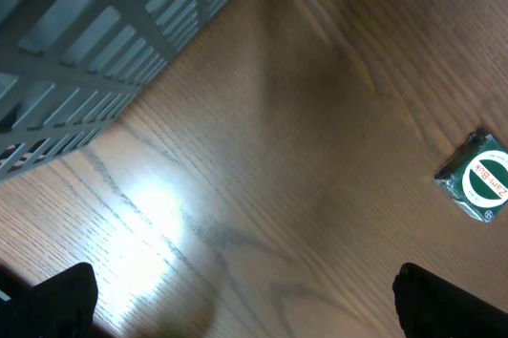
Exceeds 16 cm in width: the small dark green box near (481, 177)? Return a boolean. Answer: false
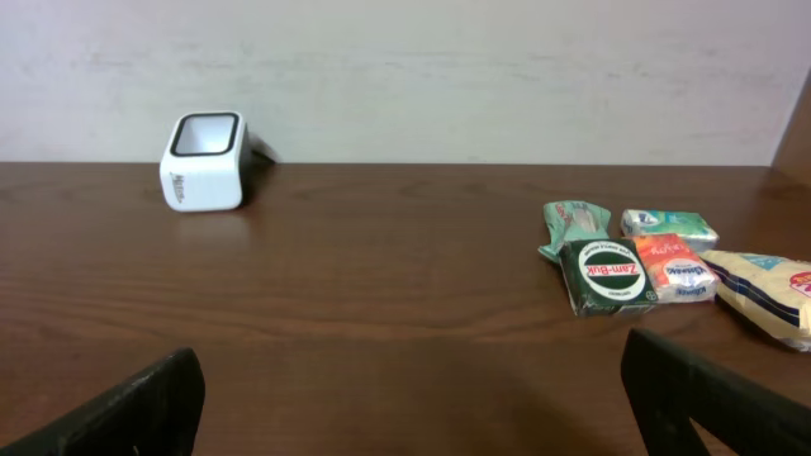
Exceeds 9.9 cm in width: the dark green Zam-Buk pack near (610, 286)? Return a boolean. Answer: false
